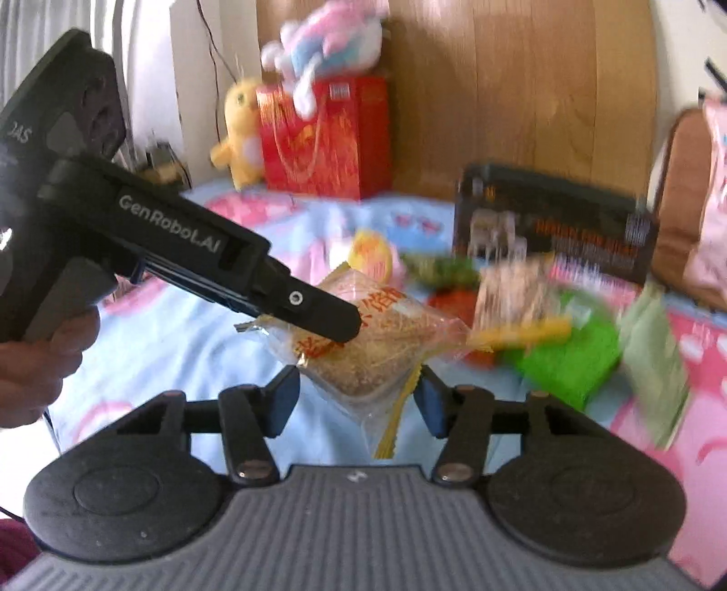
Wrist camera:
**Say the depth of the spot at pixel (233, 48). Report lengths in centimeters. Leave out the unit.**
65.3

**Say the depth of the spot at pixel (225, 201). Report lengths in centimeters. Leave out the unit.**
57.2

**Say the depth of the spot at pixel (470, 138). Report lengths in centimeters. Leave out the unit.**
47.1

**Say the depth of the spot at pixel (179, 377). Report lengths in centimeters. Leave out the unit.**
21.4

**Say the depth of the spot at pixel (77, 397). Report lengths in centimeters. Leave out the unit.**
19.3

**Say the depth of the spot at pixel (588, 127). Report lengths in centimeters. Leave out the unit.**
34.4

